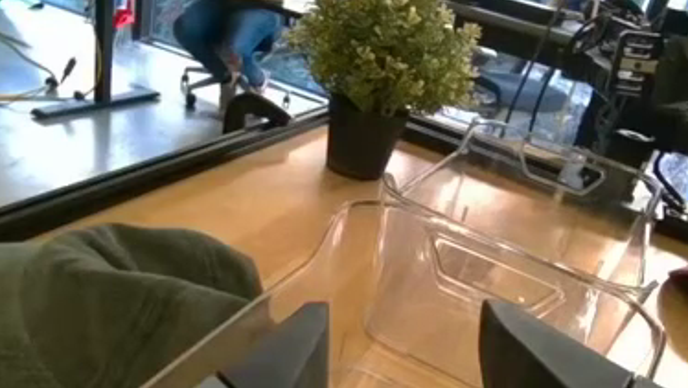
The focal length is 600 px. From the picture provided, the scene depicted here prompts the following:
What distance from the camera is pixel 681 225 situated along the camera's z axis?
0.700 metres

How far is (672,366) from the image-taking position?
439 millimetres

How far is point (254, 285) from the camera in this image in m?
0.386

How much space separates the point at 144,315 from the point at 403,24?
36.8 cm

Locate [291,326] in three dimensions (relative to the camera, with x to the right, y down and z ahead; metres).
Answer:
(-0.008, 0.021, 0.092)

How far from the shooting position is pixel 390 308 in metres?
0.386

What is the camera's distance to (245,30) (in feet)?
10.869

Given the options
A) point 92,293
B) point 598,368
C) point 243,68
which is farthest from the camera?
point 243,68

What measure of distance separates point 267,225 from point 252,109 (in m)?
0.242

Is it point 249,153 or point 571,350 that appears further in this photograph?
point 249,153

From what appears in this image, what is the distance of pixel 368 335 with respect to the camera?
15.74 inches

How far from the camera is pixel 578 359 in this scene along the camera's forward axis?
7.9 centimetres

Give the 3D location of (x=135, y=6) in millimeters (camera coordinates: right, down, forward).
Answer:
(-1310, -1173, 3818)

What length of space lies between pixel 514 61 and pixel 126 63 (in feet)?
9.835

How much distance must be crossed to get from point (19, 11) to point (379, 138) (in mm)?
4020

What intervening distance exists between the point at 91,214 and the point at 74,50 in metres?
3.407

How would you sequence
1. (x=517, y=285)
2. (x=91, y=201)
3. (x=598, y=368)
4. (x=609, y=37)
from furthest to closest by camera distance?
(x=609, y=37)
(x=91, y=201)
(x=517, y=285)
(x=598, y=368)

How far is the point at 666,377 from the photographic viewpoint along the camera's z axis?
0.424m

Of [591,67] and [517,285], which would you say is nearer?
[517,285]

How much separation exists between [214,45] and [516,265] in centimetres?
325.8

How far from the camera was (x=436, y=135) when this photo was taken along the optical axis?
811 mm

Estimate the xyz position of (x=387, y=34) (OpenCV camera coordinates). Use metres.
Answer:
(0.039, -0.143, 0.544)

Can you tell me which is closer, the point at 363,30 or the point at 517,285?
the point at 517,285
